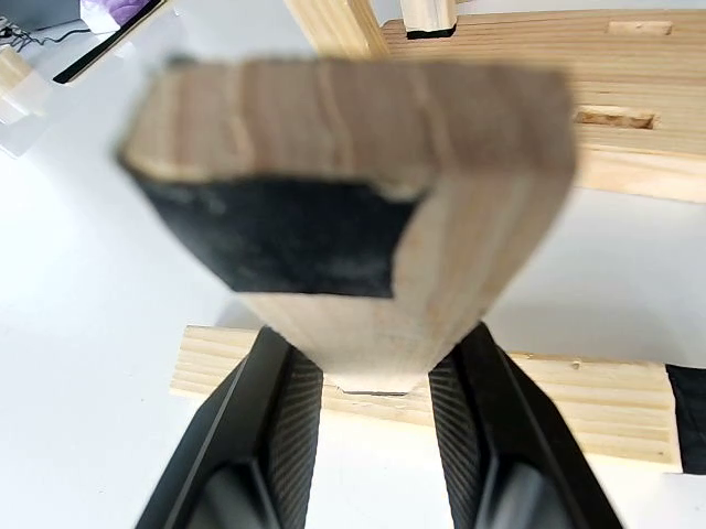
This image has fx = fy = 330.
Operator: I'm trying to figure out if the point at (11, 364) or the point at (687, 35) is closer to the camera. Which? Tell me briefly.
Robot: Going with the point at (687, 35).
Operator: What is the distance between the camera and the point at (667, 193)? Tell me briefly.
Robot: The point at (667, 193) sits about 6.5 in away.
Operator: Is the point at (395, 511) more than 3 in from where the picture was taken? Write 1 for yes and 0 for no.
Robot: 1
